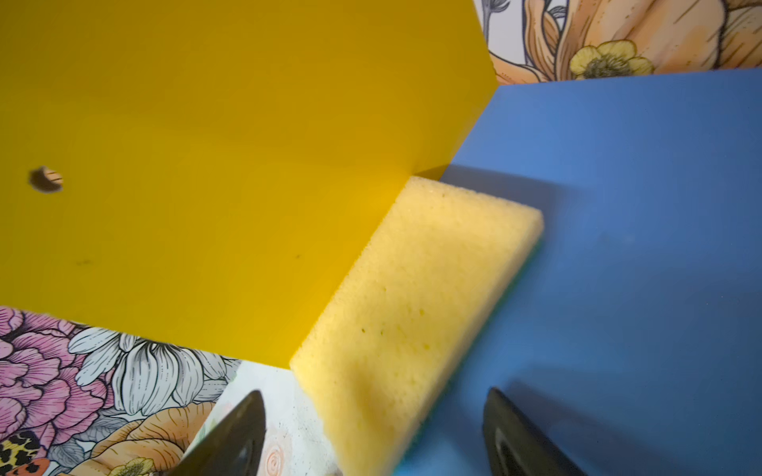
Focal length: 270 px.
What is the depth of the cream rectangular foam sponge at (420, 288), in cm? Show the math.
Physical span ≈ 11.6 cm
Endpoints: (327, 437), (480, 194)
Span in pixels = √((480 − 327)² + (437 − 194)²) = 287 px
Depth = focal length × physical span ÷ span in pixels = 270 × 11.6 ÷ 287 = 10.9 cm
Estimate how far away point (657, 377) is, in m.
0.08
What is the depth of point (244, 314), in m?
0.12
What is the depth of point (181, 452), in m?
0.50
